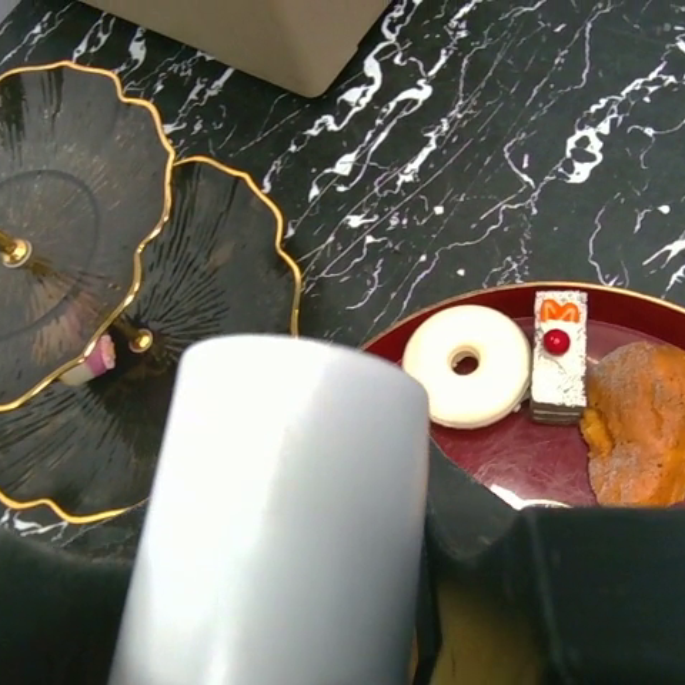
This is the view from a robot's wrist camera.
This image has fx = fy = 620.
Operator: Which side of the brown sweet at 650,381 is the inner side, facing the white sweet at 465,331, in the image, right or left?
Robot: left
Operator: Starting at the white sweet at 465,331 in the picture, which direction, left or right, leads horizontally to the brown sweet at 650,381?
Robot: right
